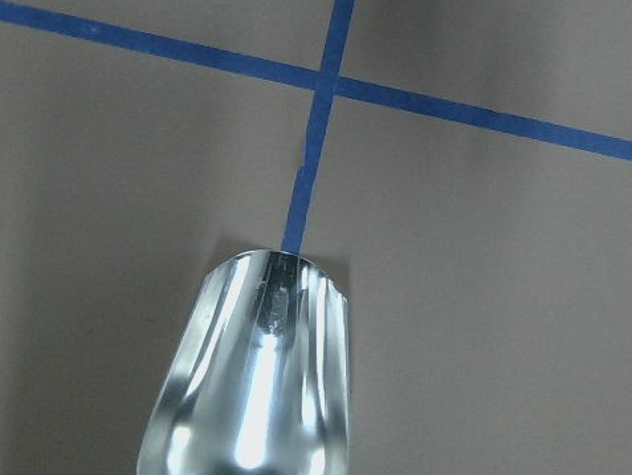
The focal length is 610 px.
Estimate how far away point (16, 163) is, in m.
0.308
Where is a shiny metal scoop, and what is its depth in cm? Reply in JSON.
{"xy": [247, 435], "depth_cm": 29.1}
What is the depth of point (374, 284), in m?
0.322
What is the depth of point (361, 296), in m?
0.322
